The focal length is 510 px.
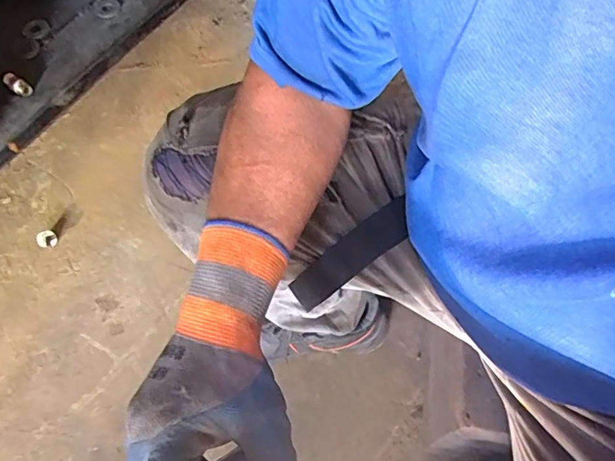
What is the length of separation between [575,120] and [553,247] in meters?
0.07

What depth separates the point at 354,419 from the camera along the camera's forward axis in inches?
28.45

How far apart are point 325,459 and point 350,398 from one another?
9.2cm

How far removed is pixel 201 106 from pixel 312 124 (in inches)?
4.34

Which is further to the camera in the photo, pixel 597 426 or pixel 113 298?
pixel 113 298

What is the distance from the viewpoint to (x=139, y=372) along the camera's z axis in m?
0.76

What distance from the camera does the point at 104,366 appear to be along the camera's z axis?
0.75 m

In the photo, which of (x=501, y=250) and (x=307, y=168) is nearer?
(x=501, y=250)

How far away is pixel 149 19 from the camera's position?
55.9 centimetres

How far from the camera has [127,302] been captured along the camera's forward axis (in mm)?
796

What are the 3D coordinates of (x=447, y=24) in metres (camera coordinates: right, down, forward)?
(0.063, -0.094, 0.239)

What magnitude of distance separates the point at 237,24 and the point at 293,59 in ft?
2.80

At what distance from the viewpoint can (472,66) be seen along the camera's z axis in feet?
0.80

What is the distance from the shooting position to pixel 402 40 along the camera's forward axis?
288 mm

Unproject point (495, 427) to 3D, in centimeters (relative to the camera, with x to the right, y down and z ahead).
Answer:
(19.3, 20.3, 52.7)

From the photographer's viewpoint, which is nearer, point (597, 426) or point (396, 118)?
point (597, 426)

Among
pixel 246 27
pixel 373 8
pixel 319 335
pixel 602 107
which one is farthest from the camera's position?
pixel 246 27

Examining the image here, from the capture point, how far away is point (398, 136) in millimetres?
446

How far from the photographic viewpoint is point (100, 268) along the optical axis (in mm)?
824

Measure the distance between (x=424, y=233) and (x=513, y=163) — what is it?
0.10 metres

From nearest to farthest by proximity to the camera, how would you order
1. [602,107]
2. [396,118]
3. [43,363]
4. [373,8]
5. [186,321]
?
1. [602,107]
2. [373,8]
3. [186,321]
4. [396,118]
5. [43,363]

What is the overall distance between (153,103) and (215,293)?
0.77 meters

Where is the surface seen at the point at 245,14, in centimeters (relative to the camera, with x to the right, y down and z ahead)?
(-13.4, -46.1, 110.5)
